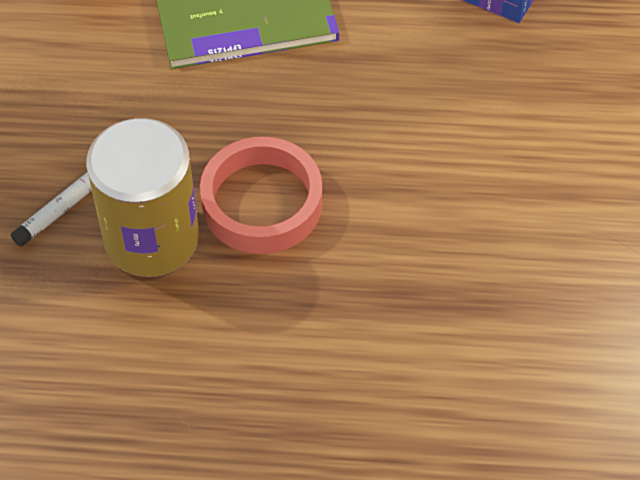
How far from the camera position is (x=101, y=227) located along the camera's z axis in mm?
1173

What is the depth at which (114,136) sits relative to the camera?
113.6 centimetres

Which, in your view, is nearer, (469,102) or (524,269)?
(524,269)

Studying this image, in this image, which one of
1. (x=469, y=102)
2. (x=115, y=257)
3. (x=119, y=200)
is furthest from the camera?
(x=469, y=102)

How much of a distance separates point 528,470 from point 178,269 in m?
0.31

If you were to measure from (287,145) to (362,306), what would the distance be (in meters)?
0.15

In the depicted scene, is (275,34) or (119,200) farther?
(275,34)

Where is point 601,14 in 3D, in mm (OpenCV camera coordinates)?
(241, -193, 1341)

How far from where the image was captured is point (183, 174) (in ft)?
3.68

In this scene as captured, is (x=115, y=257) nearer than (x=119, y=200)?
No

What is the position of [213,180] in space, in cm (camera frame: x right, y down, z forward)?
(-8.3, -4.6, 122.2)

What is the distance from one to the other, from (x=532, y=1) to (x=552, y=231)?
234mm

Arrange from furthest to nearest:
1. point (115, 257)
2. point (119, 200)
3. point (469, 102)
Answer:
point (469, 102), point (115, 257), point (119, 200)

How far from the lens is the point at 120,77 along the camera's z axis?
1306 millimetres

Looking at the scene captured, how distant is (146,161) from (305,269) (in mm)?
159

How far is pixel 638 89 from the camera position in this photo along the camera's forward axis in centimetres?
129.7

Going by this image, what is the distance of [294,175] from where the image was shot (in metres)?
1.25

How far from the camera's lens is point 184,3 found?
133.5 centimetres

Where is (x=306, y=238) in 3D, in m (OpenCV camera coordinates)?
(-0.010, -0.001, 1.219)

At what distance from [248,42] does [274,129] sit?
86 mm

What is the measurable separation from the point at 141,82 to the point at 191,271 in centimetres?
19.1

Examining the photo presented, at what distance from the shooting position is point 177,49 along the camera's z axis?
4.288 feet

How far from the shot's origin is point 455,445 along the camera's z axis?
1.12 metres
